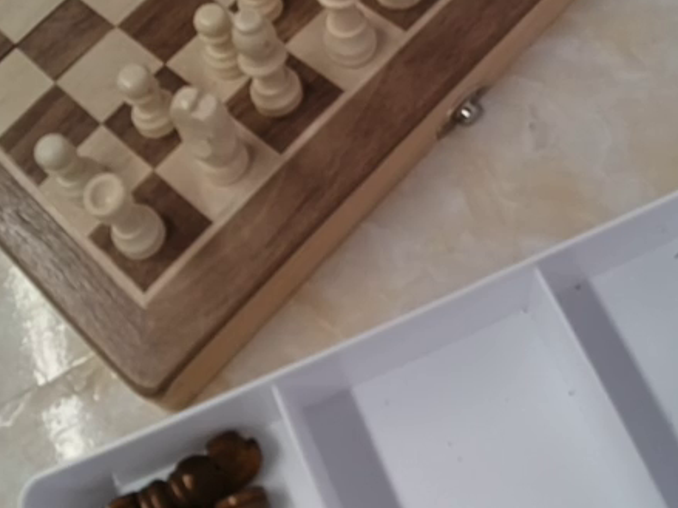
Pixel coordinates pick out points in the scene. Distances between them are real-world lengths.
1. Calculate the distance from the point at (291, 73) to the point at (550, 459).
0.143 meters
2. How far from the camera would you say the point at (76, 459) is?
0.214 meters
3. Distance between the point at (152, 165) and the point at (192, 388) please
0.074 meters
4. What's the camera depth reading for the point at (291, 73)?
0.247 meters
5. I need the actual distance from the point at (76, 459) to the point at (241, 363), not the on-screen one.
0.062 meters
